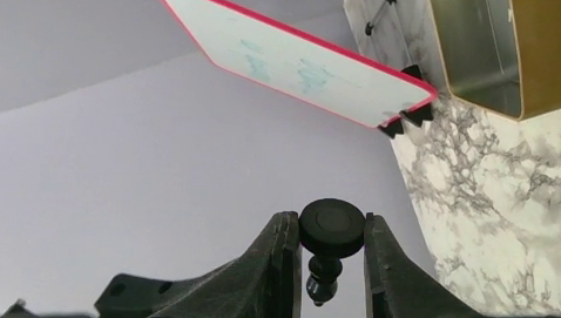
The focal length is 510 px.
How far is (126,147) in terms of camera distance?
0.94m

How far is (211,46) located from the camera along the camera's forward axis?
699 millimetres

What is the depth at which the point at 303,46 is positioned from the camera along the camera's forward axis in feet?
1.67

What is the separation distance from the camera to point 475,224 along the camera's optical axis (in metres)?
0.56

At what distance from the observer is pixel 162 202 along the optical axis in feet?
3.04

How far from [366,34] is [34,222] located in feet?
2.12

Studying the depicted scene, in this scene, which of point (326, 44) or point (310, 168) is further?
point (310, 168)

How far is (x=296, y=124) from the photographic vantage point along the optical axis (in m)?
0.93

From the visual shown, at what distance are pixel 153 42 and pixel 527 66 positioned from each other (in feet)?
2.38

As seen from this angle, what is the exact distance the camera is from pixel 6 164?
3.127 feet

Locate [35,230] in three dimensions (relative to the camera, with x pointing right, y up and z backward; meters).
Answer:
(-0.413, -0.122, -0.933)

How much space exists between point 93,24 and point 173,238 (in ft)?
1.22

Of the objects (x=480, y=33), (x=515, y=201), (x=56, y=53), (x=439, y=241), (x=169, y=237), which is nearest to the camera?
(x=480, y=33)

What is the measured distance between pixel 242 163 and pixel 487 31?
0.61 meters

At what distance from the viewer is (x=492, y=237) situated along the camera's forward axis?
1.723 feet

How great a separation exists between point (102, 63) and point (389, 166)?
0.52m

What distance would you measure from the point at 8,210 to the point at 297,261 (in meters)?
0.96

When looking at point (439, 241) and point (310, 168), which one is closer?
point (439, 241)

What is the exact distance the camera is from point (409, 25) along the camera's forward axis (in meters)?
0.59

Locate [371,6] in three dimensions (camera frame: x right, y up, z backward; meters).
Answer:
(0.133, 0.222, -0.727)

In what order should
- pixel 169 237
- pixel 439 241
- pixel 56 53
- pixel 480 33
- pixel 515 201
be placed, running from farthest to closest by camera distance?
pixel 169 237 > pixel 56 53 > pixel 439 241 > pixel 515 201 > pixel 480 33

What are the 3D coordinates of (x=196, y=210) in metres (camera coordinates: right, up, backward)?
(-0.142, -0.090, -0.921)

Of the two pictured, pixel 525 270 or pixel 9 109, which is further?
pixel 9 109
